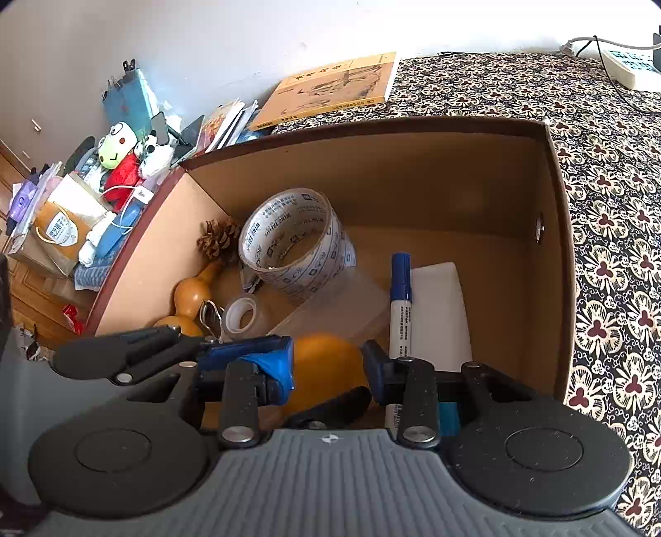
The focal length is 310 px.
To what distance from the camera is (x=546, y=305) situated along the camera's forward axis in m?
0.12

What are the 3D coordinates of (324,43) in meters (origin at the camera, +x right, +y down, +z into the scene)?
(-0.015, -0.433, 0.471)

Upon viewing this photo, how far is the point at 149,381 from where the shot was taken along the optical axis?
72mm

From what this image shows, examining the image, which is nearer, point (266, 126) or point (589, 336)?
point (589, 336)

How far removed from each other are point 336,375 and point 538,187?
0.16 metres

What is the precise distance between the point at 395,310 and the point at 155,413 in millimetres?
164

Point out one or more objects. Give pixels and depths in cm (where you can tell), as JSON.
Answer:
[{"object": "white slab", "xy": [440, 305], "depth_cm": 19.6}, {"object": "small tape roll", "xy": [243, 316], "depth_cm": 27.2}, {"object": "large tape roll", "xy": [296, 245], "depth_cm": 29.6}, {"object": "clear flat case", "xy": [342, 305]}, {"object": "pine cone", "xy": [219, 239], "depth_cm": 29.9}, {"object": "gourd", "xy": [190, 293], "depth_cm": 27.8}]

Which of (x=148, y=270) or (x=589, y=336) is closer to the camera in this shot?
(x=589, y=336)

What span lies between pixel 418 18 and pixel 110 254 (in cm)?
76.5

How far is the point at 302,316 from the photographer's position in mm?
225

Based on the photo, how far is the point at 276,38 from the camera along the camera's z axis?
0.48 metres

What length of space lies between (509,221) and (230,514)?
23.5 cm

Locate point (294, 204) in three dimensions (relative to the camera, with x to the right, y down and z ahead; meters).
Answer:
(-0.033, -0.057, 0.263)

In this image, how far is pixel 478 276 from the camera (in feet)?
0.69

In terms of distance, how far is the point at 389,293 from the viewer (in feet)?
0.75

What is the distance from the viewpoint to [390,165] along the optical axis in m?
0.20

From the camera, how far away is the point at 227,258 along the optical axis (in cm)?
30.5

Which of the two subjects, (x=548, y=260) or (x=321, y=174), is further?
(x=321, y=174)
